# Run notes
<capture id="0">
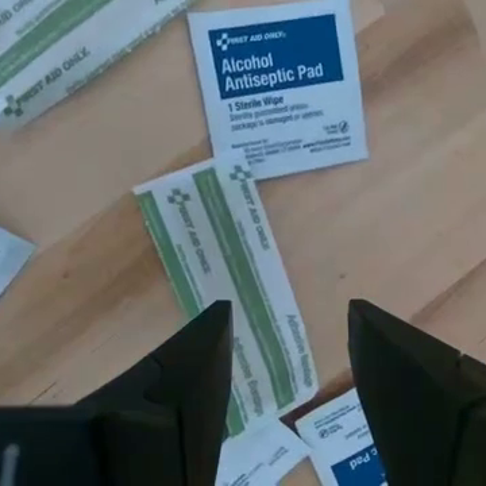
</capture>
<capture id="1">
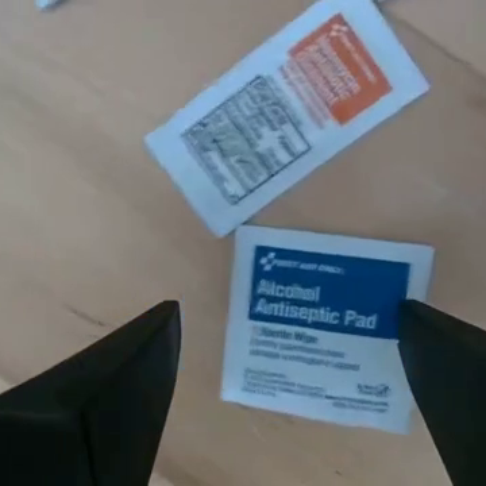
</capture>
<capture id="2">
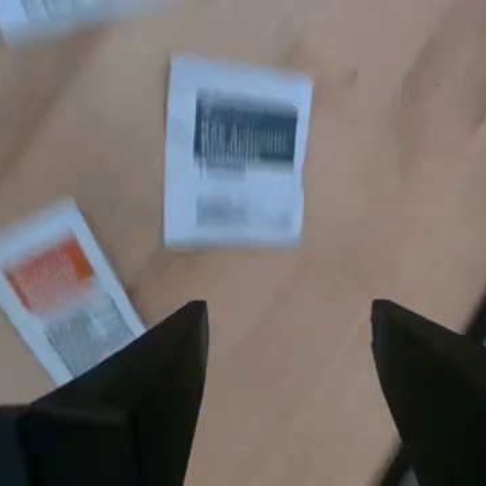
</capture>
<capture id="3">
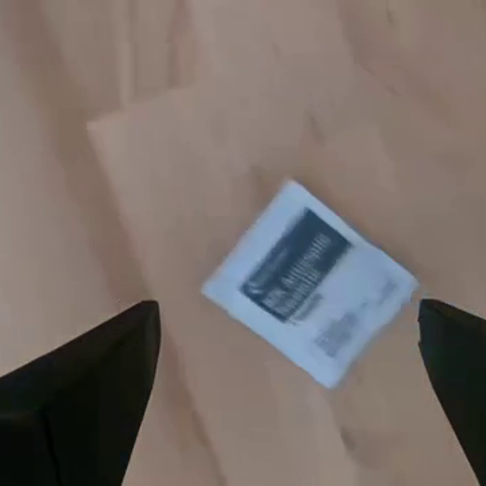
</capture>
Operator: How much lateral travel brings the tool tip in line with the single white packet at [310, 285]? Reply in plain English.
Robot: About 1.0 cm to the right.
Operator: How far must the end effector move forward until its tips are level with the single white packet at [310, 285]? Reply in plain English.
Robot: The single white packet at [310, 285]: 4.0 cm.
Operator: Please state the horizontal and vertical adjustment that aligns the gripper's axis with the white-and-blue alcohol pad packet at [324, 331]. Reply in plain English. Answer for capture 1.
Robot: The move is 0.9 cm to the right and 0.5 cm down.
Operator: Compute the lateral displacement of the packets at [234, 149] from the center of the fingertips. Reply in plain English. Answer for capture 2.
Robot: Roughly 1.7 cm to the left for the packets at [234, 149].
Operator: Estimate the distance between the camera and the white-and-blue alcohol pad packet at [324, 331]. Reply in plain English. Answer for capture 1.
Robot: Its depth is about 11.6 cm.
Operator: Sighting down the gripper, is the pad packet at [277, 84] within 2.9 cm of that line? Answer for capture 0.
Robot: no
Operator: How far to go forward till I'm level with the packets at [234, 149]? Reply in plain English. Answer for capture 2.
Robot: 4.9 cm.
